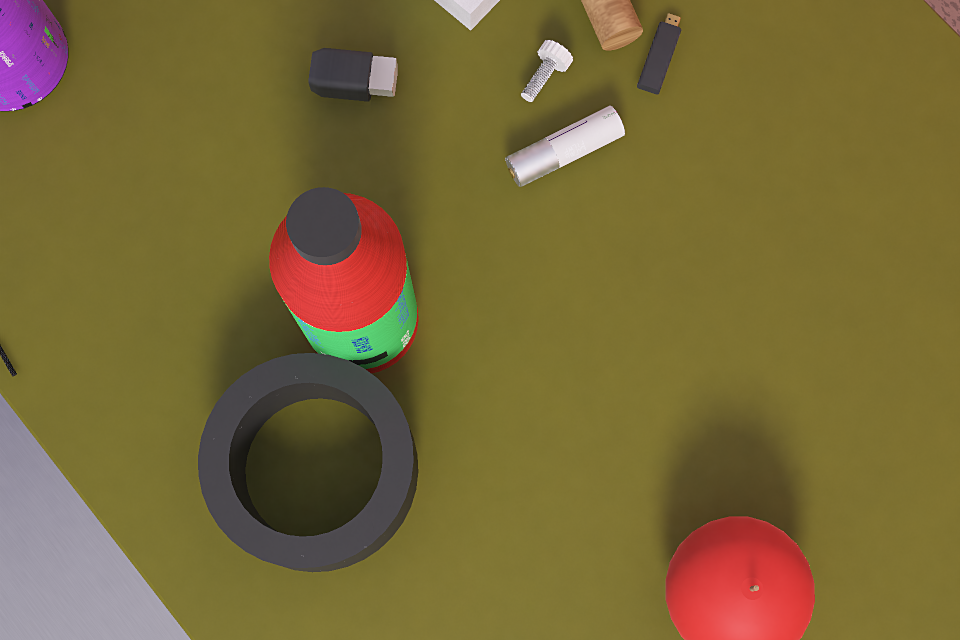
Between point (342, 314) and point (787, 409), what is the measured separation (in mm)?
260

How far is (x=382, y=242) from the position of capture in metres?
0.600

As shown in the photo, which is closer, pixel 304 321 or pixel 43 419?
pixel 304 321

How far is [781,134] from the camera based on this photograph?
0.761 meters

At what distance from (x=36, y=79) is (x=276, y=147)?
0.438ft

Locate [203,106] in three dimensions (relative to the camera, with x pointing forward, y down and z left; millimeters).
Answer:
(767, -120, 155)

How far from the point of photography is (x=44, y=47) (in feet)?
2.406

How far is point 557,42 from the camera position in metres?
0.774

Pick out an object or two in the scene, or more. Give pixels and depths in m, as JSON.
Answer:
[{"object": "plug", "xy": [660, 55], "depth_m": 0.765}, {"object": "battery", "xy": [565, 146], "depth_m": 0.741}]

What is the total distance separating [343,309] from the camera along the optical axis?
1.978 ft

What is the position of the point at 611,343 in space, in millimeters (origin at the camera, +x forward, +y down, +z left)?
(735, 13, -71)

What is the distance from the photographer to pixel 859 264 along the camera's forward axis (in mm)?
744

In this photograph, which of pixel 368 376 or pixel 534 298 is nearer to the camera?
pixel 368 376

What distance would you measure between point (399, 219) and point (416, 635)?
22.3 cm

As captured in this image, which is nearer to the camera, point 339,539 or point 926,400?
point 339,539

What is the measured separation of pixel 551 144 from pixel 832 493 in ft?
0.779

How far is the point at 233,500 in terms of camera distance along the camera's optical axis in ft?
2.199

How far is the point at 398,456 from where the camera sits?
675mm
